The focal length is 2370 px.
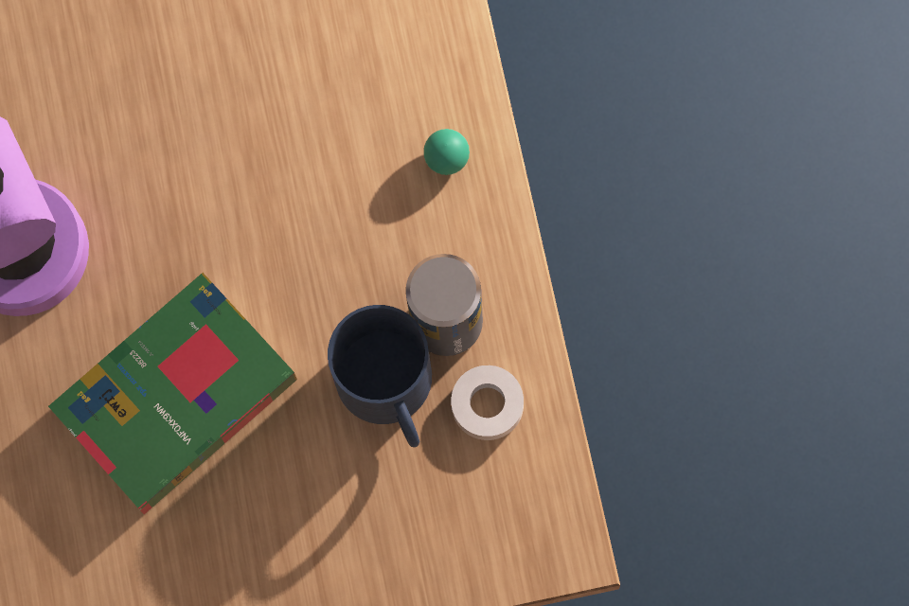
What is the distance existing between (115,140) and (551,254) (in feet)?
2.883

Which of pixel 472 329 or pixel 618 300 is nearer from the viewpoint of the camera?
pixel 472 329

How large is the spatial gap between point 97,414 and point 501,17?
3.644ft

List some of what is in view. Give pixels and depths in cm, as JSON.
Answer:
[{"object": "book", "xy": [173, 393], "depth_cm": 214.8}]

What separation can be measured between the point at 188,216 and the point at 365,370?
0.225 m

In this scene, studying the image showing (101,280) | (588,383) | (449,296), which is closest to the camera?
(449,296)

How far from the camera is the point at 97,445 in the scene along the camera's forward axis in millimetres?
2138

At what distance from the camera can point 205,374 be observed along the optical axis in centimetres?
215.1

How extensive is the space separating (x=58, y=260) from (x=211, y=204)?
153 mm

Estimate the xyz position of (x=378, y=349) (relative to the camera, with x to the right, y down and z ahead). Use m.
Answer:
(-0.070, 0.043, 2.182)

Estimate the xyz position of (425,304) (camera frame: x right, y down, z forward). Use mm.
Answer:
(-25, 1, 2070)

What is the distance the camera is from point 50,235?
6.744ft

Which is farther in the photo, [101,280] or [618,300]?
[618,300]

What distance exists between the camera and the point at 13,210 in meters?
1.995

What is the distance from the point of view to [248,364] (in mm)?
2153

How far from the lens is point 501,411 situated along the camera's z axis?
215.0cm

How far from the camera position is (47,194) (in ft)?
7.198

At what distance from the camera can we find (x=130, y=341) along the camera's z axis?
2160mm
